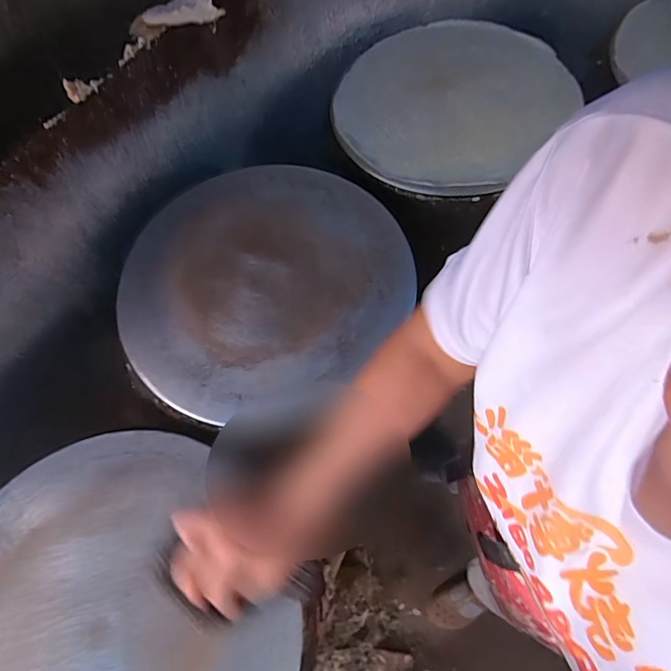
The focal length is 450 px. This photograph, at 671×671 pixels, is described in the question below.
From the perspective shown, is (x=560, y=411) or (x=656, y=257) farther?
(x=560, y=411)

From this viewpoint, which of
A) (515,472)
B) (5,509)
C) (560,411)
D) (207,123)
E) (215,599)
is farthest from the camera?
(207,123)

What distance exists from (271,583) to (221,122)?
0.697 m

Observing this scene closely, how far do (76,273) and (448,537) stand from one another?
1.117 metres

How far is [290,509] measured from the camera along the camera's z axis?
402 mm

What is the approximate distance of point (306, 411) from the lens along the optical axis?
518mm

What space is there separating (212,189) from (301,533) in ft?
1.527

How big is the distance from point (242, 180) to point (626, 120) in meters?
0.522

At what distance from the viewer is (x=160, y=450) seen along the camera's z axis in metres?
0.503

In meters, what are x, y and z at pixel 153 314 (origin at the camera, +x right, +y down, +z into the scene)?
(-0.228, -0.026, 0.566)

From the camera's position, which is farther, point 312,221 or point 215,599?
point 312,221

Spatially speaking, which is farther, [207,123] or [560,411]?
[207,123]

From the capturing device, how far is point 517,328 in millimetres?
273

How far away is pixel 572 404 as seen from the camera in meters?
0.247

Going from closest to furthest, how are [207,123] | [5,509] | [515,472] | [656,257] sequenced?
[656,257] → [515,472] → [5,509] → [207,123]

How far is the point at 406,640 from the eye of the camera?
1.151 m

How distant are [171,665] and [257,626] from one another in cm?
8.1

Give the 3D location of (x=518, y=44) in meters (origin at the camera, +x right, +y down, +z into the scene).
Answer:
(0.300, -0.475, 0.737)

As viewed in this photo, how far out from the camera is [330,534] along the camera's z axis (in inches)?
15.55

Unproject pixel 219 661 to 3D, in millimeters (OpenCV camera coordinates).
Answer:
(-106, 298, 412)

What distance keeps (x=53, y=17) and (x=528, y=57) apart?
0.934m

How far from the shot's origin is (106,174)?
2.113 feet

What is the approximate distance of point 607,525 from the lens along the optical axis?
10.07 inches
